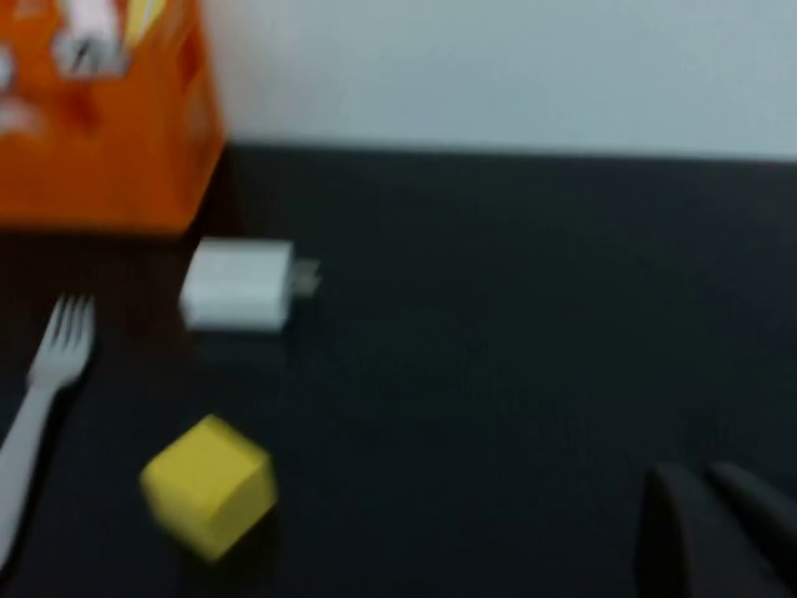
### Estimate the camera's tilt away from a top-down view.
49°

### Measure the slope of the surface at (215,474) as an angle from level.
1°

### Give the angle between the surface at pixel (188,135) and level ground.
89°

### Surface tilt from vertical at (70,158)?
4°

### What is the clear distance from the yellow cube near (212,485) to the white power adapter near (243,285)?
6.1 centimeters

